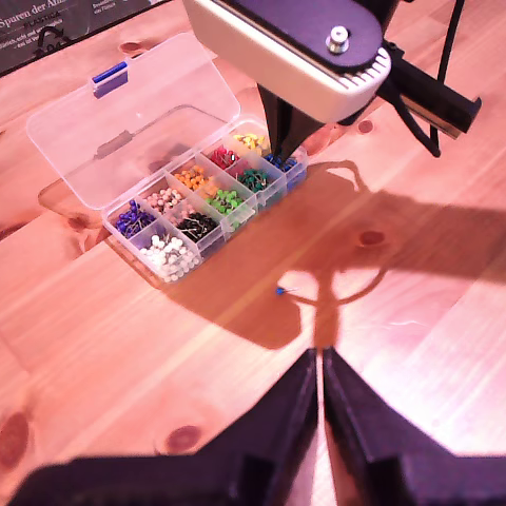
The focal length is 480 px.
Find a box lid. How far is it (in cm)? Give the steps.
Pixel: (142, 113)
Edges: (56, 169), (213, 65)
Size in the image = √((213 − 56)² + (169 − 65)²) = 188 px
True size ≈ 13.1 cm
Depth = focal length × true size / size in the image = 480 × 13.1 / 188 = 33.4 cm
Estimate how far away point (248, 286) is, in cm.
28.3
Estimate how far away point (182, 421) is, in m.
0.241
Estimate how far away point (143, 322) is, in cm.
27.1
